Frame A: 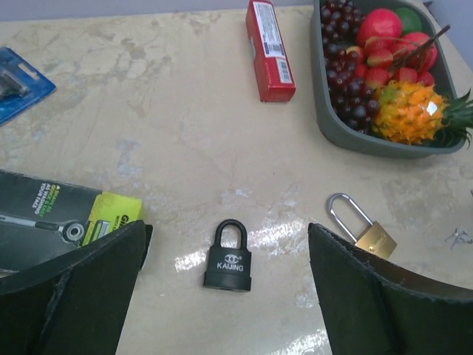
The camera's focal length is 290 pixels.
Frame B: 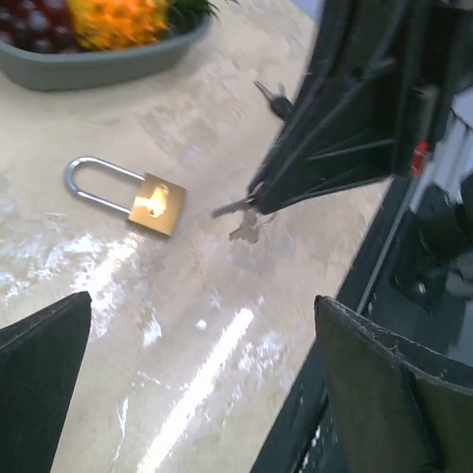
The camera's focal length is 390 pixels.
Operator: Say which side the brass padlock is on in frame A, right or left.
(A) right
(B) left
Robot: A
